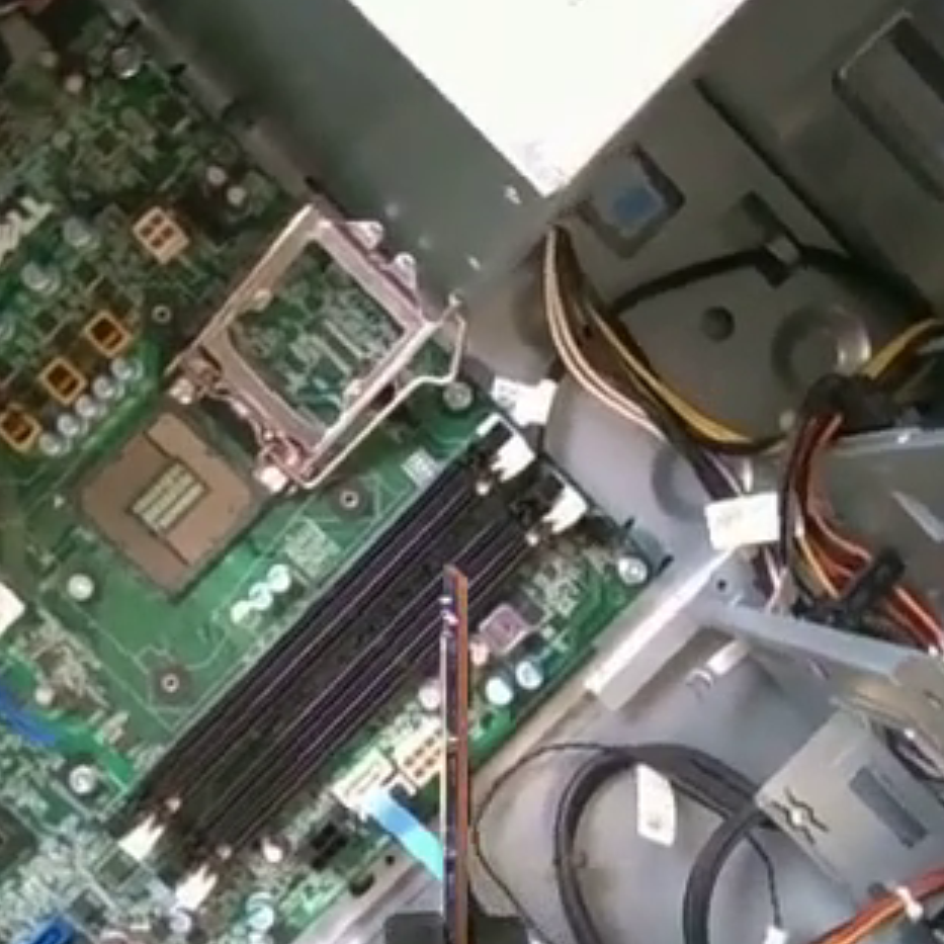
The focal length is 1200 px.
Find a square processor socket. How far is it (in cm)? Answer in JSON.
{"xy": [165, 499], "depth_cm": 34.5}
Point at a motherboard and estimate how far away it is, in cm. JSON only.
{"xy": [22, 590], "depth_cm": 34.7}
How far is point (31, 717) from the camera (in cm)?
35.0
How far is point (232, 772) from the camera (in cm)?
34.9
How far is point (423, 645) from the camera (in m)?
0.346
